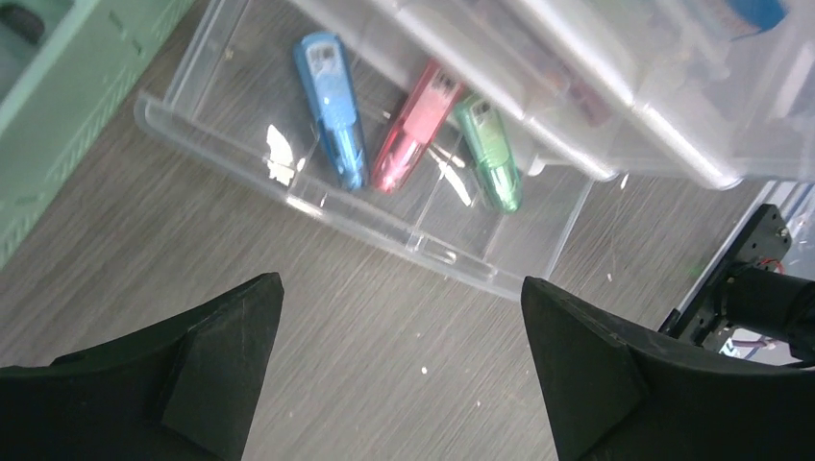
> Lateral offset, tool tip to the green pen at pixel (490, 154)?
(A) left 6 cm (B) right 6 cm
(B)
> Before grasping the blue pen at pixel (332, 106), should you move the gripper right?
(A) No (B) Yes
(A)
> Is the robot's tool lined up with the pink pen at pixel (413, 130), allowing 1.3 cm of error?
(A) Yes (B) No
(B)
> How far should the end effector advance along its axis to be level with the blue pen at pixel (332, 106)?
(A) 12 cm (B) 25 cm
(A)
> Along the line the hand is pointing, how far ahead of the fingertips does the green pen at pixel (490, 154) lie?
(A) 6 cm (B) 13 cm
(B)
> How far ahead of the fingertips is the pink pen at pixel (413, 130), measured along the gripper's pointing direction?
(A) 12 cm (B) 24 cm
(A)
